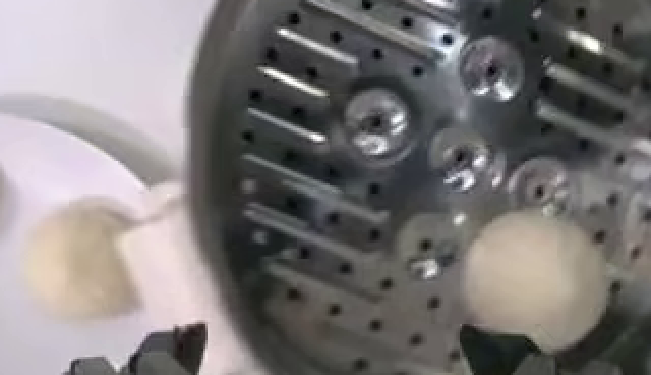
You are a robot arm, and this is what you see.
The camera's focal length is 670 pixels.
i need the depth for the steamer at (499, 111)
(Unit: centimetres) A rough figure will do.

38 cm

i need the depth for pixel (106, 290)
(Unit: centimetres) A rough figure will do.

47 cm

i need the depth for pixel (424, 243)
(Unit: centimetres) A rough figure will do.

37 cm

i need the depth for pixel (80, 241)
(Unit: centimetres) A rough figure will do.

47 cm

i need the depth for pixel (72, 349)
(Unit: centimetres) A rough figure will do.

47 cm

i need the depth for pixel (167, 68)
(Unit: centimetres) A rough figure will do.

49 cm

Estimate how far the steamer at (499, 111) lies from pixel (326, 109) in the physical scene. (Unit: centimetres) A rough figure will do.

10 cm

